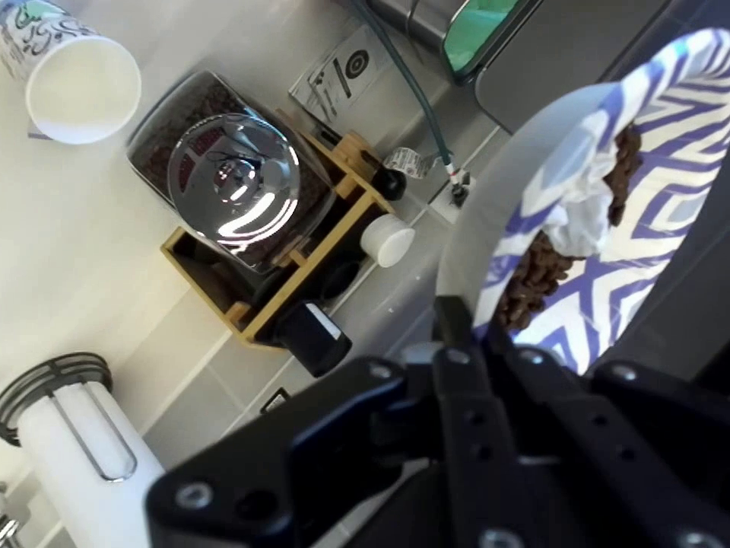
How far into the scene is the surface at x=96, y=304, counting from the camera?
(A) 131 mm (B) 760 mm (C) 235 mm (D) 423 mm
B
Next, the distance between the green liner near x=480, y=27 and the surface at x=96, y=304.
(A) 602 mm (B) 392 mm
A
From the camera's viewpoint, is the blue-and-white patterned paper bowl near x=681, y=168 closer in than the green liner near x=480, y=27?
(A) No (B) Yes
B
